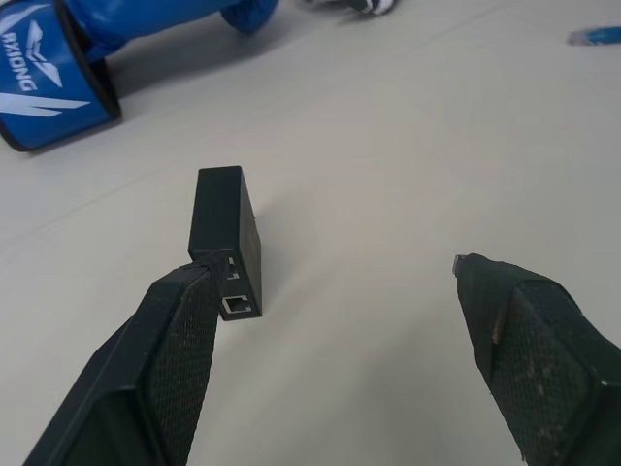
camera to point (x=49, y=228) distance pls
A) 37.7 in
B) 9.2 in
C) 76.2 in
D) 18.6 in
B) 9.2 in
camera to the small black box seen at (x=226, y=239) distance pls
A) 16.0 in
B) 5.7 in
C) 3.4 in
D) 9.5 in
B) 5.7 in
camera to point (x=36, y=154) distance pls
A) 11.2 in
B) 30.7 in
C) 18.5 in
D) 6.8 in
A) 11.2 in
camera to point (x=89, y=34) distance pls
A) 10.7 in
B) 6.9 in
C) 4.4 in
A) 10.7 in
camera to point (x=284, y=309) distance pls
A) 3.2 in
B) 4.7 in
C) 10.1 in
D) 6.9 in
D) 6.9 in
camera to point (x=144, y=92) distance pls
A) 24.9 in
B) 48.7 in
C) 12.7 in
C) 12.7 in
